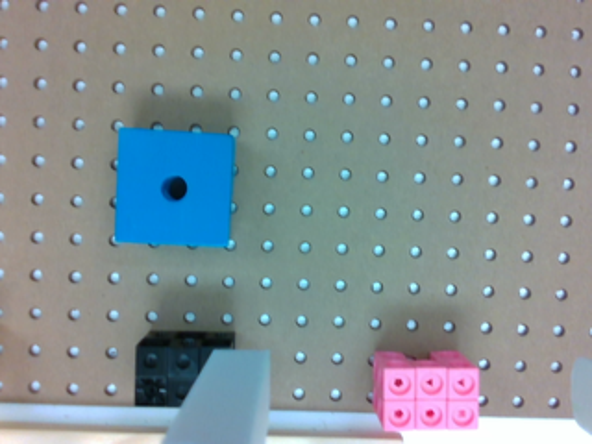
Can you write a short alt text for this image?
Blue, black and pink blocks on a brown board dotted with rows of small holes or pegs, with parts of a gripper at the bottom and right edges.

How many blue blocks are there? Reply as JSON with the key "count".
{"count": 1}

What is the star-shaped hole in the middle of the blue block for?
The hole in the blue block is round, not star-shaped, and the photo doesn't show what it is for.

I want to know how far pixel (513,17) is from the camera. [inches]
Around 15.0in

